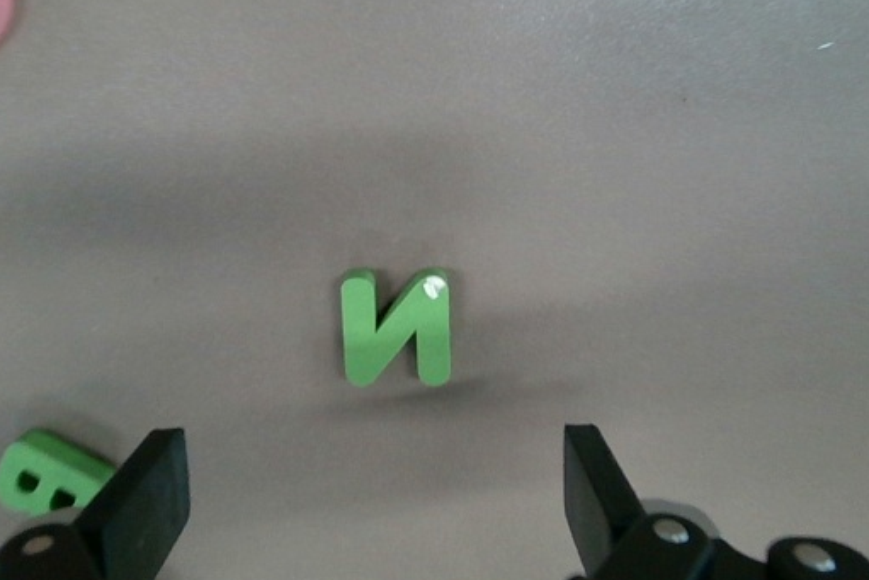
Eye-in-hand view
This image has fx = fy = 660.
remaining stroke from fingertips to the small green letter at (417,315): 2.1 cm.
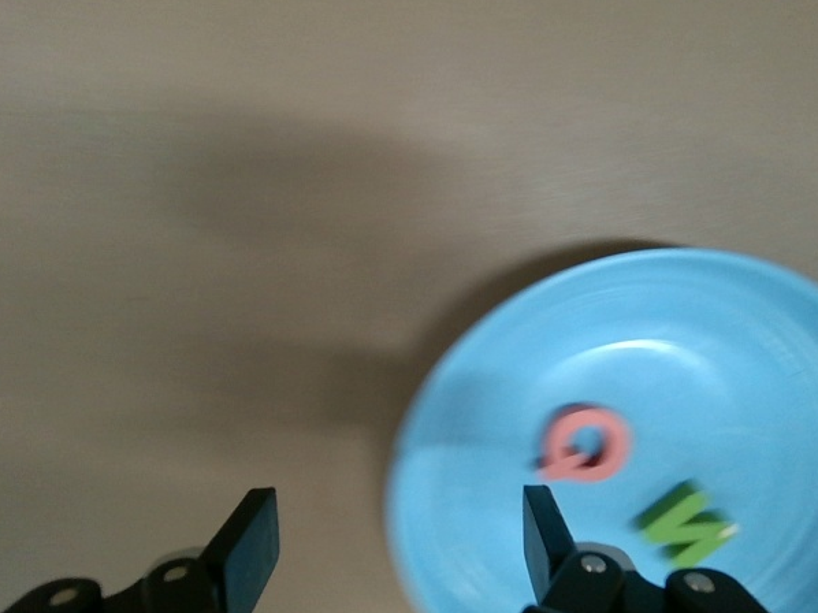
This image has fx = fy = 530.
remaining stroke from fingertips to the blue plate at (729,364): 4.5 cm.
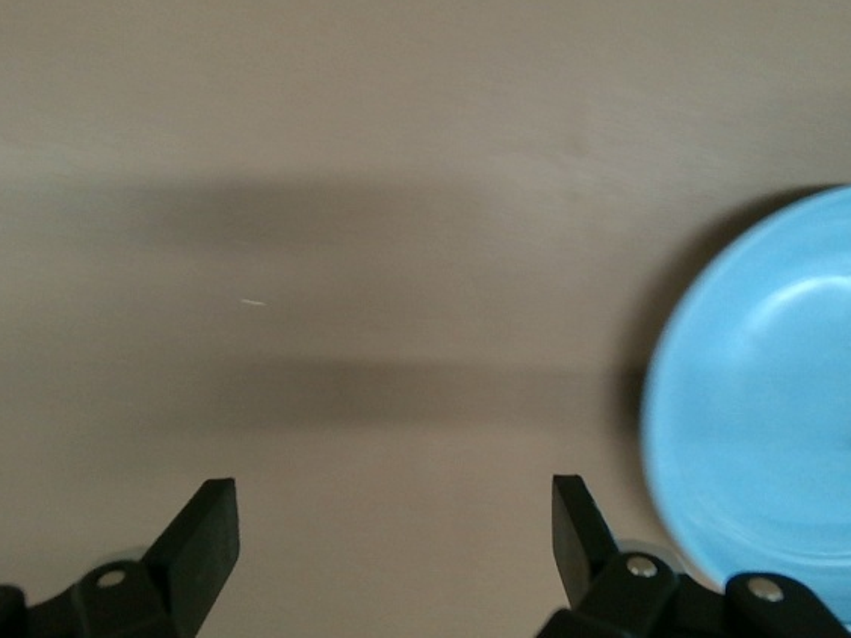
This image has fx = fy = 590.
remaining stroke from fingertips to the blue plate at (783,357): 9.8 cm.
